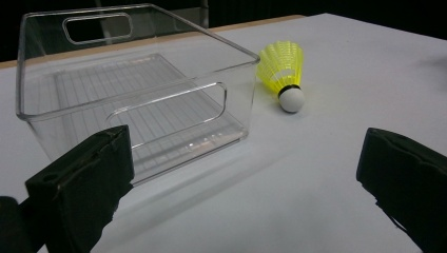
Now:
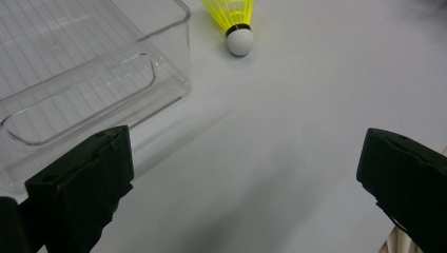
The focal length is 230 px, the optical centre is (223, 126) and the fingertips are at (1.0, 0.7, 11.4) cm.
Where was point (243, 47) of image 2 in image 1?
[295, 104]
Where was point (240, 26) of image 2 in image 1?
[292, 87]
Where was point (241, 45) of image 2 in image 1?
[293, 101]
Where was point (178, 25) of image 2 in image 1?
[251, 64]
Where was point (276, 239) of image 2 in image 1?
out of view
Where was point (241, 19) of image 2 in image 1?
[293, 81]
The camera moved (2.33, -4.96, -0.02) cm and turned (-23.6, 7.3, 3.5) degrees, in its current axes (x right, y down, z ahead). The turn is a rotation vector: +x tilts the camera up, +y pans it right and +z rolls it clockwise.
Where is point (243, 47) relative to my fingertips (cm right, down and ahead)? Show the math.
Same point in image 1: (295, 104)
Lens distortion: small
Without the rotation = (295, 104) rotated by (23.6, -7.3, -3.5) degrees = (266, -3)
Shift in y = -3 - 47 = -50 px
Pixels from centre = -3 - 126 = -129 px
Depth = (focal length × move down - pixels from centre × move ahead) / shift = (230 × (-4.96) - (-129) × (-0.02)) / (-50) = (-1140.8 - 2.58) / (-50) = -1143.38 / (-50) = 22.9 cm
Right of the camera = (x - centre x) × depth / focal length = (243 - 223) × 22.9 / 230 = 2.0 cm
Down from the camera = (y - centre y) × depth / focal length = (47 - 126) × 22.9 / 230 = -7.9 cm
Offset = (right, down, depth) - fingertips = (2.0, -7.9, 22.9) - (1.0, 0.7, 11.4) = (1.0, -8.6, 11.5) cm
Between the fingers? no
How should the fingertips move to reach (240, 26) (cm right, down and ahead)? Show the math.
Same point in image 1: (292, 87)
Lens distortion: small
Without the rotation = (292, 87) rotated by (23.6, -7.3, -3.5) degrees = (264, -26)
Shift in y = -26 - 26 = -52 px
Pixels from centre = -26 - 126 = -152 px
Depth = (focal length × move down - pixels from centre × move ahead) / shift = (230 × (-4.96) - (-152) × (-0.02)) / (-52) = (-1140.8 - 3.04) / (-52) = -1143.84 / (-52) = 22.0 cm
Right of the camera = (x - centre x) × depth / focal length = (240 - 223) × 22.0 / 230 = 1.6 cm
Down from the camera = (y - centre y) × depth / focal length = (26 - 126) × 22.0 / 230 = -9.6 cm
Offset = (right, down, depth) - fingertips = (1.6, -9.6, 22.0) - (1.0, 0.7, 11.4) = (0.6, -10.3, 10.6) cm
Between the fingers? no
